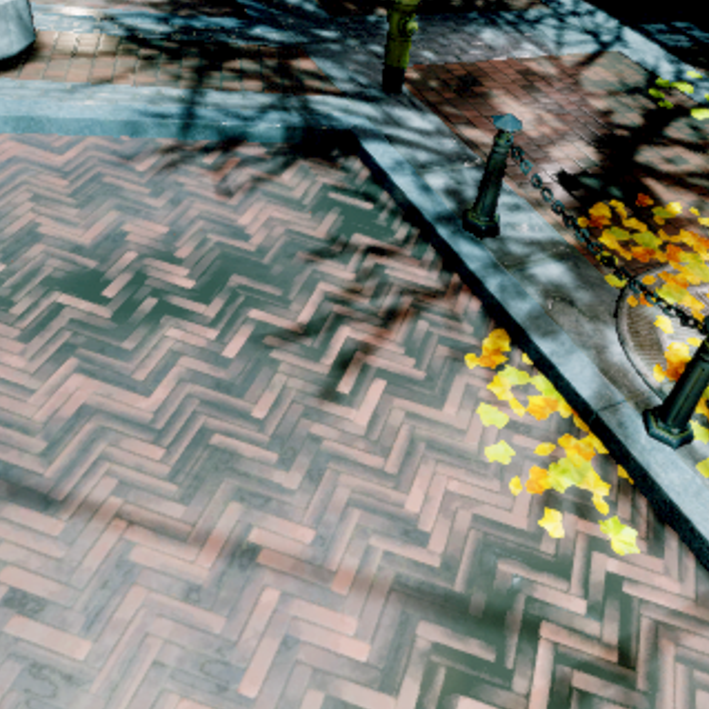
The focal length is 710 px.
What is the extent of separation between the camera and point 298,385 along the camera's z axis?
13.3 ft

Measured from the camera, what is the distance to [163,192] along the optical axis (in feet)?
17.2

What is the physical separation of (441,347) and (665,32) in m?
6.87

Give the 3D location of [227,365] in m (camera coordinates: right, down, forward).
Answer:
(-0.70, 0.05, 4.10)

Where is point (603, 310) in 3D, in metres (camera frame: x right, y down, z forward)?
(1.65, -0.30, 4.55)

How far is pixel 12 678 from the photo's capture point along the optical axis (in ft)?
9.40

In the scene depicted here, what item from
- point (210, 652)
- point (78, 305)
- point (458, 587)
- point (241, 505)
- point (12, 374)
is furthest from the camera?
point (78, 305)

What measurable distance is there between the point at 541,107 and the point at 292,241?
325 centimetres

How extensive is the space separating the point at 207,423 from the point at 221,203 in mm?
2040

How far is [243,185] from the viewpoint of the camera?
5.40 metres

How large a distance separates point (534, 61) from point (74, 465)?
20.9 ft

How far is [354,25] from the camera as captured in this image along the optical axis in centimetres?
756

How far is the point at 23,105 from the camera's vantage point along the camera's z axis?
5.58 m

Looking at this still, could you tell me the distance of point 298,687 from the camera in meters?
2.91

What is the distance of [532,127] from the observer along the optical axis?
6.38m

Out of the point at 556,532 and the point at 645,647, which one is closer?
the point at 645,647

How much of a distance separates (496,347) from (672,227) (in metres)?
2.14

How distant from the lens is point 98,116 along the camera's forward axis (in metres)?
5.59

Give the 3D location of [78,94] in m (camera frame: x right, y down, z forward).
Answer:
(-2.17, -2.09, 5.82)

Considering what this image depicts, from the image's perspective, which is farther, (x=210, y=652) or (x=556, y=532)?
(x=556, y=532)

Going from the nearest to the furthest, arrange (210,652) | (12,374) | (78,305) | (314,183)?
(210,652) < (12,374) < (78,305) < (314,183)

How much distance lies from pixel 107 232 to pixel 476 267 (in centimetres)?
246
